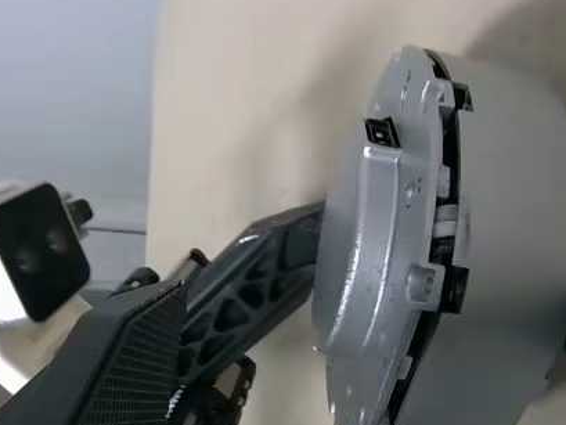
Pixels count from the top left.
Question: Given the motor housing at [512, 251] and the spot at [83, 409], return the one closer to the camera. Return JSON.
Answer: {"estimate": "spot at [83, 409]"}

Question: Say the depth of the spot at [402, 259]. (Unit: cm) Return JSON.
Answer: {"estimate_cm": 8.5}

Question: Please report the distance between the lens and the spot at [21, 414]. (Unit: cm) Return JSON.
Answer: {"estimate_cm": 6.1}

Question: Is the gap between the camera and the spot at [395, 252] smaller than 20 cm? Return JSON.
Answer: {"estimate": true}

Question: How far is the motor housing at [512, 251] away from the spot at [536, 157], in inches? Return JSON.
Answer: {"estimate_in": 0.7}

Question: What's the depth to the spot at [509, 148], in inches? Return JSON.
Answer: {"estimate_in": 3.4}

